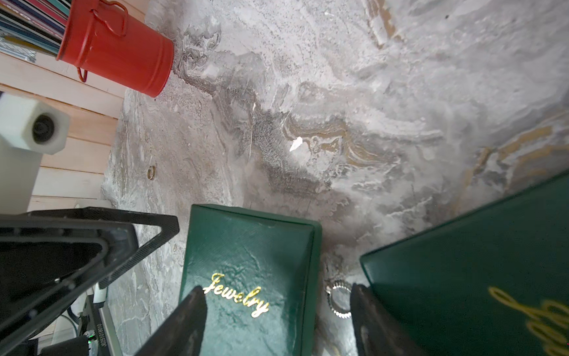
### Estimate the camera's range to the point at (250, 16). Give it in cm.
About 22.2 cm.

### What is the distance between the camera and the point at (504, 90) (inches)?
About 3.9 in.

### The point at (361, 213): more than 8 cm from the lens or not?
Yes.

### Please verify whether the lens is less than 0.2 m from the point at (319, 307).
Yes.

